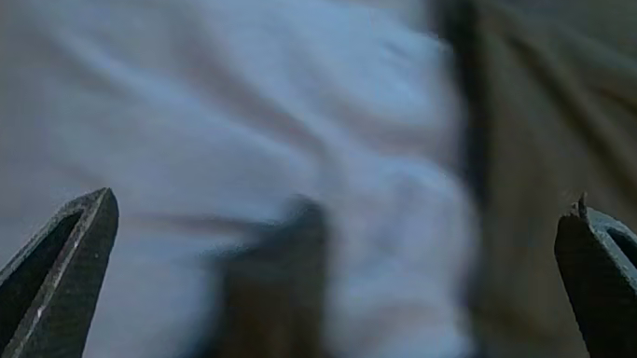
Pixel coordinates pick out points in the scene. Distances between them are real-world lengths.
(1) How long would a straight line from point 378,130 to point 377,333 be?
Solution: 9 cm
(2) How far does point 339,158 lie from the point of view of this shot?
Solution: 27 cm
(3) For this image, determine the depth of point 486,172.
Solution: 31 cm
